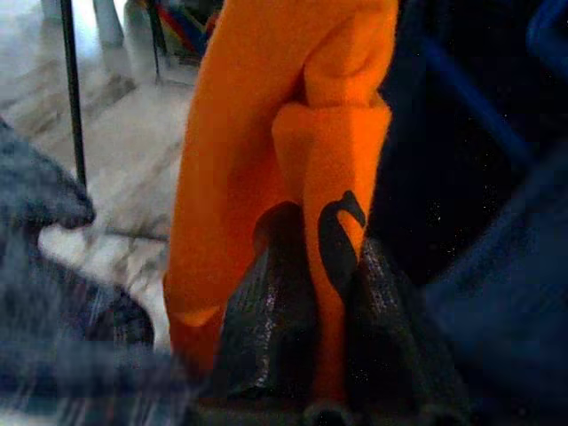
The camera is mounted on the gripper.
estimated depth of point (308, 66) (centimeters):
8
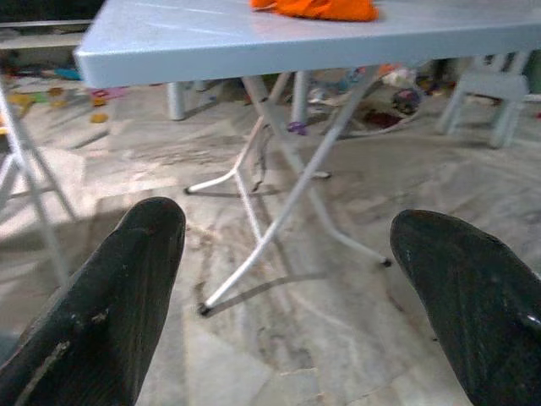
estimated depth of point (480, 321) (centimeters):
7
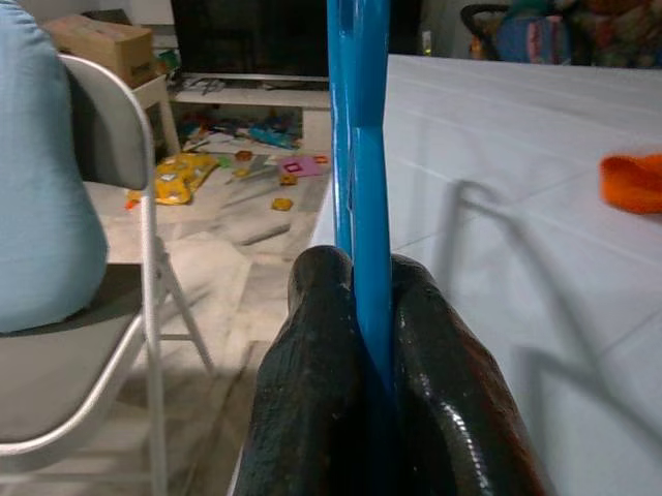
estimated depth of point (512, 174) (centimeters):
32
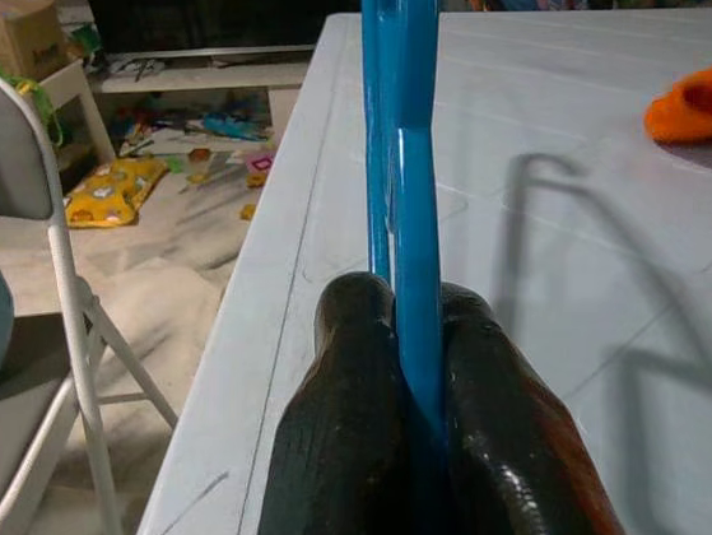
estimated depth of point (628, 480) (centimeters):
15
